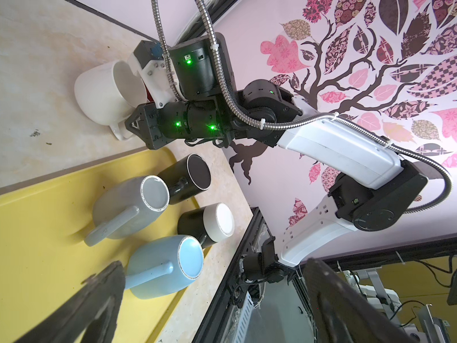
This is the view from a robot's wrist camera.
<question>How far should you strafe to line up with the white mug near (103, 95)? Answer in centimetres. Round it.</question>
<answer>left: 18</answer>
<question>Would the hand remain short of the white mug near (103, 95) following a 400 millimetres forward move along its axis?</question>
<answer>Nope</answer>
